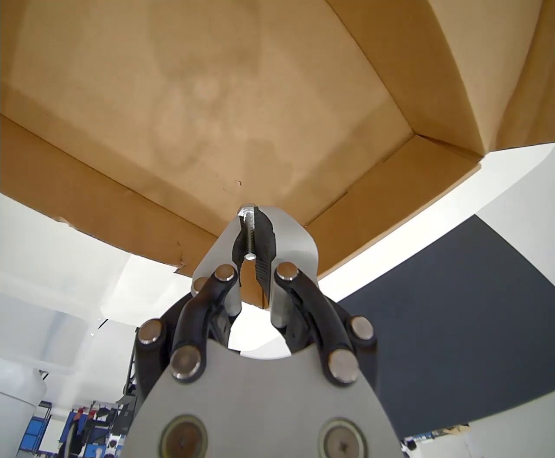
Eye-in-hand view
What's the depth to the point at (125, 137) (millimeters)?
162
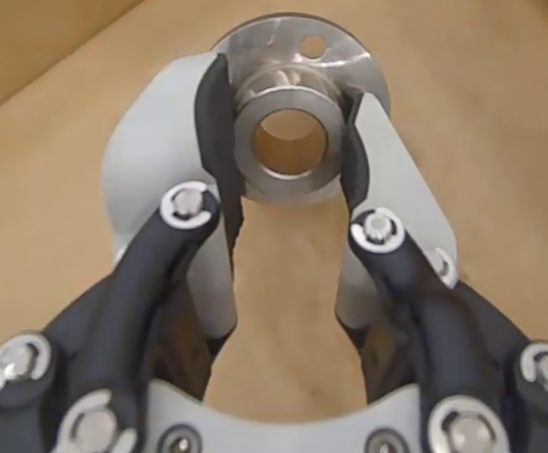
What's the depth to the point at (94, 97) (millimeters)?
184
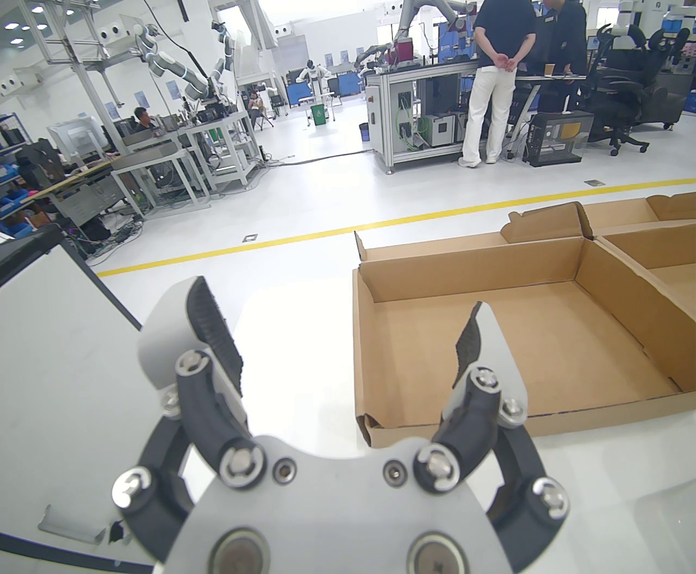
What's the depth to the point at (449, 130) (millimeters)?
2761
